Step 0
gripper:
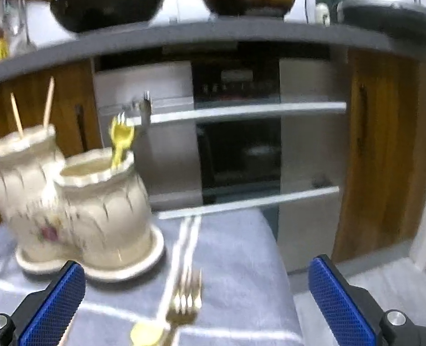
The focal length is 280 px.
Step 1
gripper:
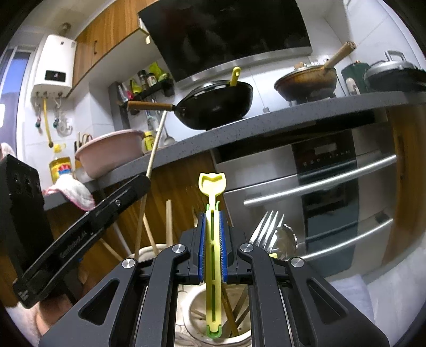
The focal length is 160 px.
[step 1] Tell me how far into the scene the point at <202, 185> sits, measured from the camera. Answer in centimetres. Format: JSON {"estimate_cm": 14.9}
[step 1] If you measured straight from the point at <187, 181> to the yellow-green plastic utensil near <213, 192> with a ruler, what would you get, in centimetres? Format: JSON {"estimate_cm": 31.7}
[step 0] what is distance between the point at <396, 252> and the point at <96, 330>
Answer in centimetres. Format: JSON {"estimate_cm": 107.7}
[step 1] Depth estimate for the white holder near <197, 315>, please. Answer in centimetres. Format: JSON {"estimate_cm": 11.9}
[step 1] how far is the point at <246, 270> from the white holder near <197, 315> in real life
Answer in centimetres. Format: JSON {"estimate_cm": 11.0}
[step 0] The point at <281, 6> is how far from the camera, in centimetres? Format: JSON {"estimate_cm": 72.1}
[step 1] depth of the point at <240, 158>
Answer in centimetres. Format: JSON {"estimate_cm": 40.5}
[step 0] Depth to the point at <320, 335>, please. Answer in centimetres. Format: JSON {"estimate_cm": 66.9}
